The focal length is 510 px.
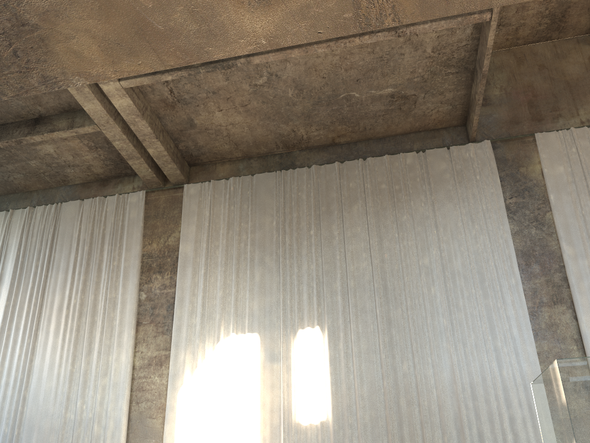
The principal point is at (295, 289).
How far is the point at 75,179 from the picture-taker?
14051 millimetres

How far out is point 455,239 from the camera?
11166 mm

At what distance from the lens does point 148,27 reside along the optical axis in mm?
3384

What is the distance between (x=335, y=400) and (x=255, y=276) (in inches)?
136

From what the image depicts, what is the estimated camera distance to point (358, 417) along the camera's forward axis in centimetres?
1011

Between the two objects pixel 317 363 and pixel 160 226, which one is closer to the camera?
pixel 317 363

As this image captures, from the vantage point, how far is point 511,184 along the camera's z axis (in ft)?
38.0

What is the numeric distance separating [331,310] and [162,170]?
5737 mm

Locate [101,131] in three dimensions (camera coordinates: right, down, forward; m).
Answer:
(-4.71, -3.85, 12.30)

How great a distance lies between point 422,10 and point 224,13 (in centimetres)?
129

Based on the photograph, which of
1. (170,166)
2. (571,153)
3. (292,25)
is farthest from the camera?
(170,166)

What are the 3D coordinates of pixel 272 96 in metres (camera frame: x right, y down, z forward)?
(-0.51, -4.36, 11.39)

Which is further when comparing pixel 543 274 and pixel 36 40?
pixel 543 274

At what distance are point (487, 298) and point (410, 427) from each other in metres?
3.12

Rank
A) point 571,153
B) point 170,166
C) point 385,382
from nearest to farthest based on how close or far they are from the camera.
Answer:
point 385,382 → point 571,153 → point 170,166

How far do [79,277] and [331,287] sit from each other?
645 cm

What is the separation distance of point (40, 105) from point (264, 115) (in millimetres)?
5076

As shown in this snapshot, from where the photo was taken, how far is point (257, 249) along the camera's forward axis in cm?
1208

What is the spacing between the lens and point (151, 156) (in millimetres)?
12965

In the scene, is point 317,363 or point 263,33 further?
point 317,363

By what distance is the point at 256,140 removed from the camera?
1276cm

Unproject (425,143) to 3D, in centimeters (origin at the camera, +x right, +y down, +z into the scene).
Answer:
(321, -361, 1246)

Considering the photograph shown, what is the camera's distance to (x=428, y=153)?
39.9 feet
